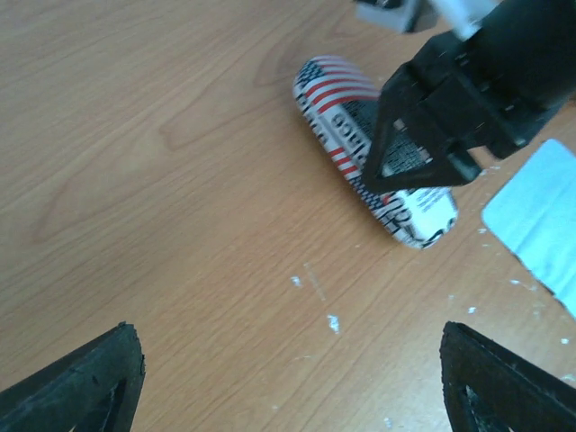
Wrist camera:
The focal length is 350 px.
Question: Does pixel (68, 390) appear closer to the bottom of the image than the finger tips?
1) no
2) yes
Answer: 2

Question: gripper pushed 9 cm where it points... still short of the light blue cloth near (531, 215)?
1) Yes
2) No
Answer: 1

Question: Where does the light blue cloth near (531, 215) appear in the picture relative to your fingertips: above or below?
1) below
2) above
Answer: 2

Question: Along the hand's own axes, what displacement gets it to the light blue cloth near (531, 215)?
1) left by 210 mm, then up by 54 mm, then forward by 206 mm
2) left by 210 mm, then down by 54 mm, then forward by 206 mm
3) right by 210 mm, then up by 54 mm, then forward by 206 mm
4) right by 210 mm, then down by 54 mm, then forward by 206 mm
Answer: 4

